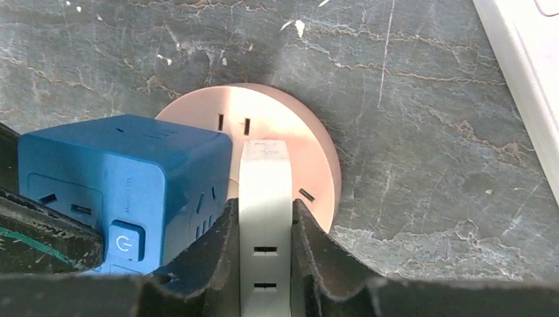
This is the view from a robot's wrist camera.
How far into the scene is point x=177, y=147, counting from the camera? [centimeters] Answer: 13.9 centimeters
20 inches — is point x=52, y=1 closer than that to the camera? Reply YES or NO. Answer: YES
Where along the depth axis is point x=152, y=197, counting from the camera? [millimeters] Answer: 122 millimeters
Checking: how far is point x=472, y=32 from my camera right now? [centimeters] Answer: 17.6 centimeters
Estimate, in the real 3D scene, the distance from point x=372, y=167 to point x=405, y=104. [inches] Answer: 1.4 inches
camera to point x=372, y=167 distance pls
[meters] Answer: 0.195 meters
